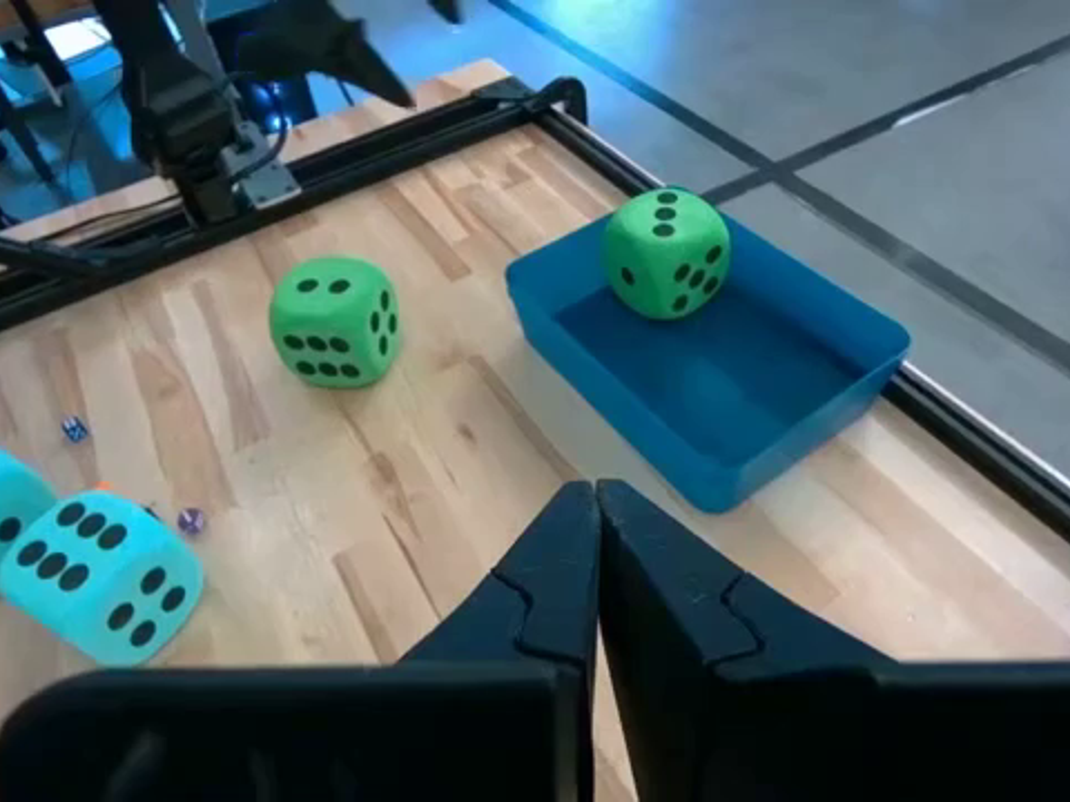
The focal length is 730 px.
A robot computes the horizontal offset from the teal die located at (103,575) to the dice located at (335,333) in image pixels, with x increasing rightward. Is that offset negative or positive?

positive

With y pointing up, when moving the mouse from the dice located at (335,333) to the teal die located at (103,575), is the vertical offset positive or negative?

negative

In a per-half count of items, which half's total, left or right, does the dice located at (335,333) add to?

left

